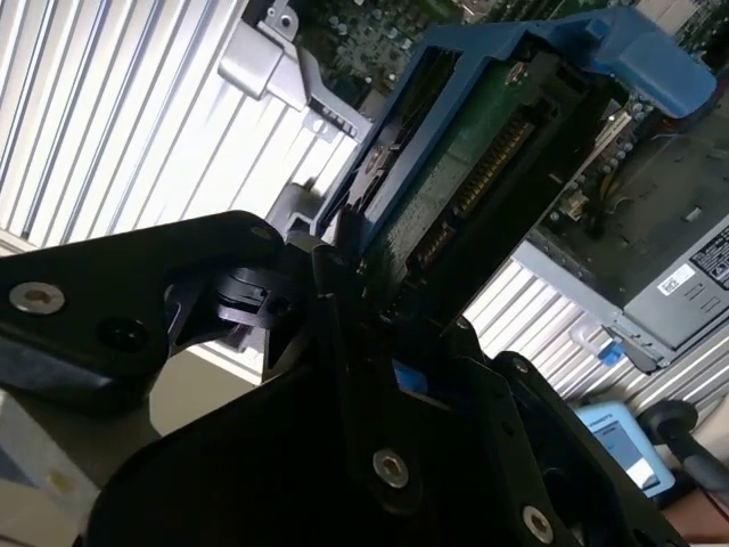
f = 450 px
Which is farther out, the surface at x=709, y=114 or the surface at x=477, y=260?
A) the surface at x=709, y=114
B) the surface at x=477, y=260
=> A)
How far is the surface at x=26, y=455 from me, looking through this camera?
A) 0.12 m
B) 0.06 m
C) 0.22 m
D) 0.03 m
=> B)
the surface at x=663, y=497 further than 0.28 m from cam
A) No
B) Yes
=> B)
